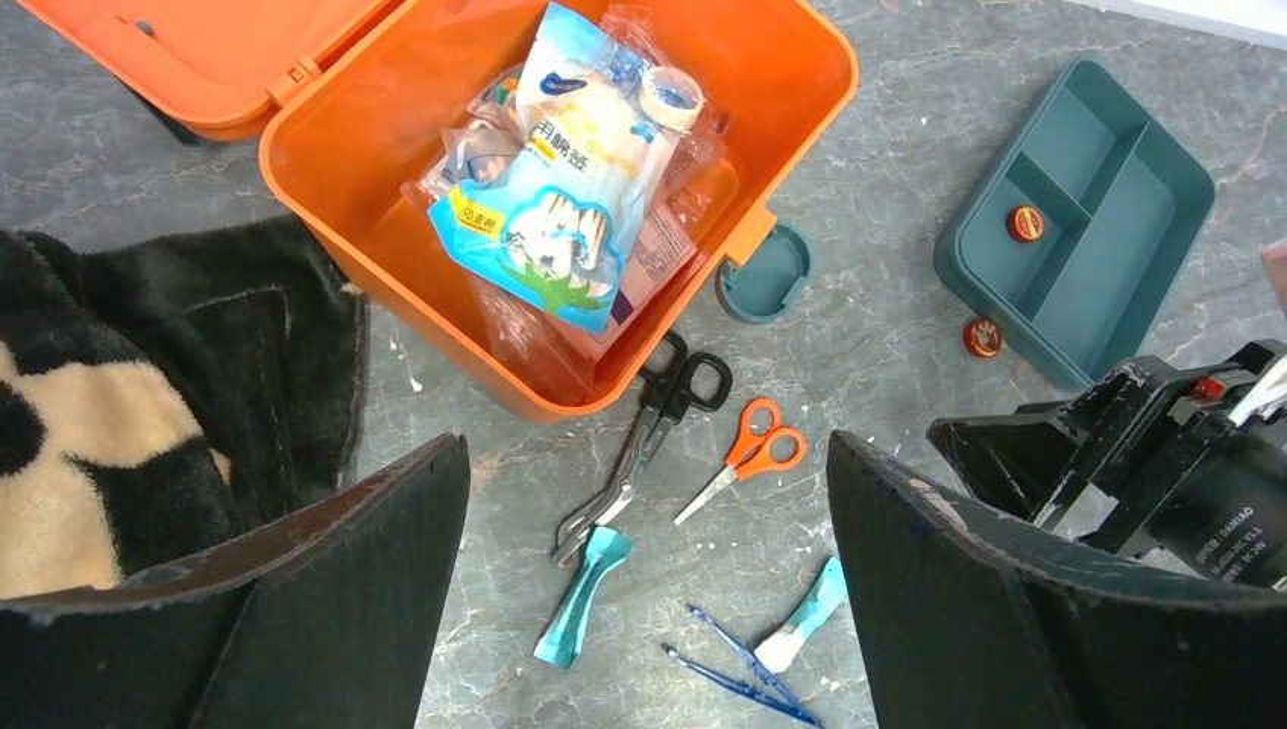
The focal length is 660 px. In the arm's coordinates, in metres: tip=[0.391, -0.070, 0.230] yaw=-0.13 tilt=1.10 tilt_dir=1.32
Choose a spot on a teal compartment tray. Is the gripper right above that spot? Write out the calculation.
Teal compartment tray: at (1070, 289)
Going straight down, the gripper lands at: (551, 479)
Offset right in the image ≈ 0.366 m
Offset up in the image ≈ 0.136 m
Image right, in the arm's axes = (cos(yaw), sin(yaw)) = (cos(-0.13), sin(-0.13)) = (0.992, -0.130)
Image up, in the arm's axes = (-sin(yaw), cos(yaw)) = (0.130, 0.992)
Move = offset right × image right + offset up × image up = 0.366 × (0.992, -0.130) + 0.136 × (0.130, 0.992) = (0.381, 0.087) m
Target = tip + move = (0.391, -0.070) + (0.381, 0.087) = (0.772, 0.017) m
Length of the move = √(0.381² + 0.087²) = 0.391 m
Lined up (within 0.02 m)? 0.391 ≥ 0.02, so no
